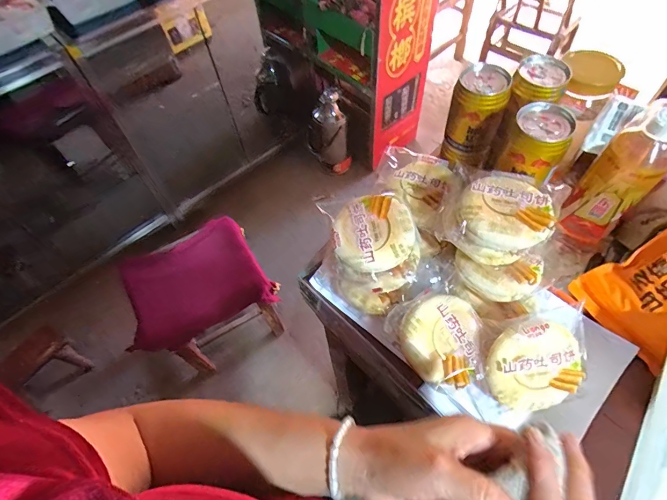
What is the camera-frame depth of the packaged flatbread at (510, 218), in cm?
42.6
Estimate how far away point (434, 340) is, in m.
0.402
